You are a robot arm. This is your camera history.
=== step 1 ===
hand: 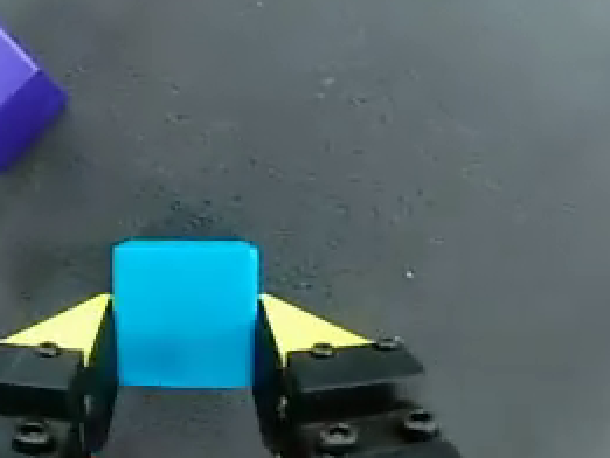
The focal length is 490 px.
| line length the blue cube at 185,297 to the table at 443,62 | 103 mm. |
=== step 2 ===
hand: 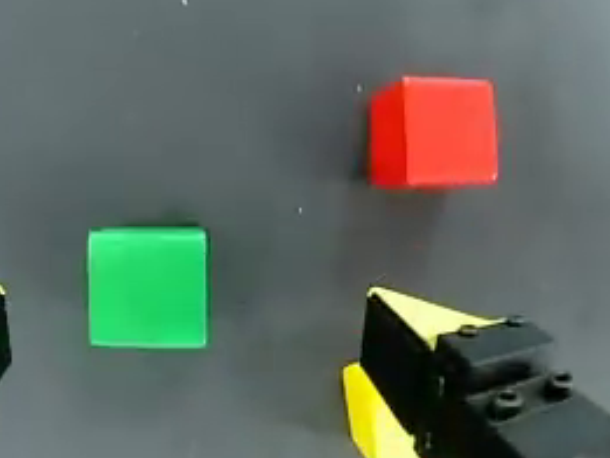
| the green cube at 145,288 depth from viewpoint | 120 mm. |
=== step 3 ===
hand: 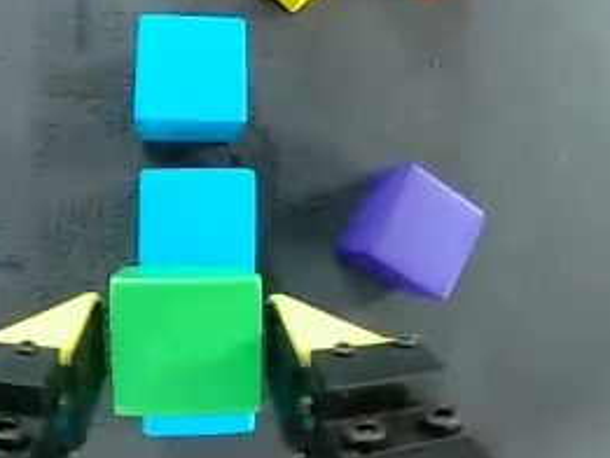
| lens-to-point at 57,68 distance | 141 mm. |
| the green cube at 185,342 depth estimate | 95 mm. |
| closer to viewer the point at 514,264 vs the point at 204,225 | The point at 204,225. |
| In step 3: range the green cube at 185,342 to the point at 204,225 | 39 mm. |
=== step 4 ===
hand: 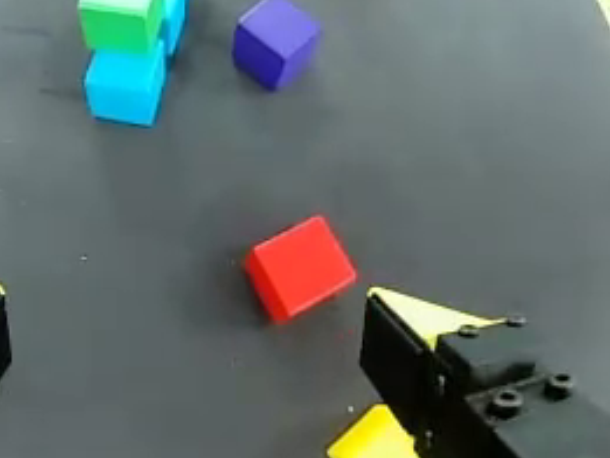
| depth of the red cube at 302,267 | 187 mm. |
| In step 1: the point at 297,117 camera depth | 133 mm. |
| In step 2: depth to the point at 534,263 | 177 mm. |
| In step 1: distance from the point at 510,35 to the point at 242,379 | 134 mm. |
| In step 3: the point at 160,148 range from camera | 151 mm. |
